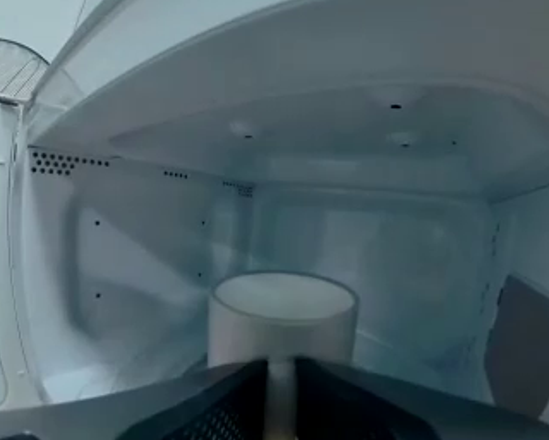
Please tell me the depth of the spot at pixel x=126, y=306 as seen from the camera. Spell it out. Nine inches
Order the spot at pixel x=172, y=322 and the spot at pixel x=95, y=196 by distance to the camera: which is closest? The spot at pixel x=95, y=196
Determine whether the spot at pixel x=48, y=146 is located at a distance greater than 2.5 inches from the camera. Yep
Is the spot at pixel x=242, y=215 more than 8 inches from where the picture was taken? Yep
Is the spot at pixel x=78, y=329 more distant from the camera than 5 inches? Yep
